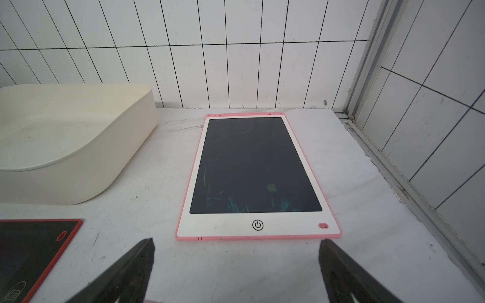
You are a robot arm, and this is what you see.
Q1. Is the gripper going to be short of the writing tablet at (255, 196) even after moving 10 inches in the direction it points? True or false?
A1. false

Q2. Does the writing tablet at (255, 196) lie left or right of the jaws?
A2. right

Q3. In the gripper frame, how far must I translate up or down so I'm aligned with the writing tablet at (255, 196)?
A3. down 2.6 inches

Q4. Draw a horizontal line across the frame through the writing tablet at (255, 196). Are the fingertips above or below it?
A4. below

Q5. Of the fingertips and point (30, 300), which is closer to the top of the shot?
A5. the fingertips

